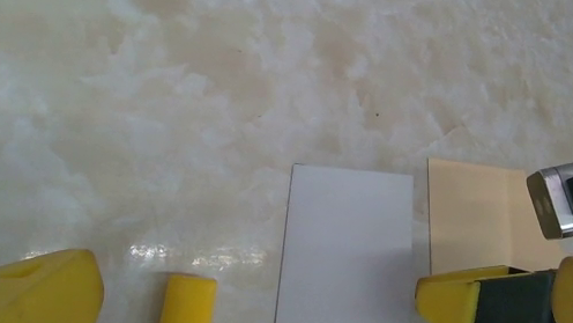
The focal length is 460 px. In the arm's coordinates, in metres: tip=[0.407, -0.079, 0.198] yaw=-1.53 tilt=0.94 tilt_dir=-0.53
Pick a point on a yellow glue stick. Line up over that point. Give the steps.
Yellow glue stick: pixel (191, 294)
Spot straight below the gripper: (119, 256)
Gap right in the image ≈ 0.032 m
Gap up in the image ≈ -0.018 m
Image right, in the arm's axes = (cos(yaw), sin(yaw)) = (cos(-1.53), sin(-1.53)) = (0.041, -0.999)
Image up, in the arm's axes = (-sin(yaw), cos(yaw)) = (0.999, 0.041)
Move = gap right * image right + gap up * image up = 0.032 * (0.041, -0.999) + (-0.018) * (0.999, 0.041) = (-0.017, -0.033) m
Goal = tip + move = (0.407, -0.079) + (-0.017, -0.033) = (0.390, -0.112) m
Length of the move = sqrt((-0.017)^2 + (-0.033)^2) = 0.037 m
Lined up before the move (within 0.02 m)? 0.037 >= 0.02, so no
